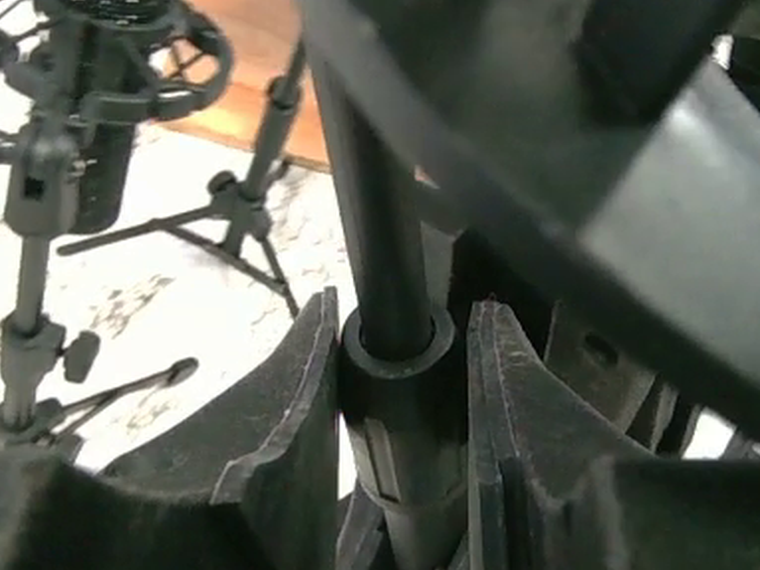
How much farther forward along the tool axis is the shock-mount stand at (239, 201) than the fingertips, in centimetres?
Around 24.6 cm to go.

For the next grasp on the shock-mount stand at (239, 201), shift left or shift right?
For the shock-mount stand at (239, 201), it's left.

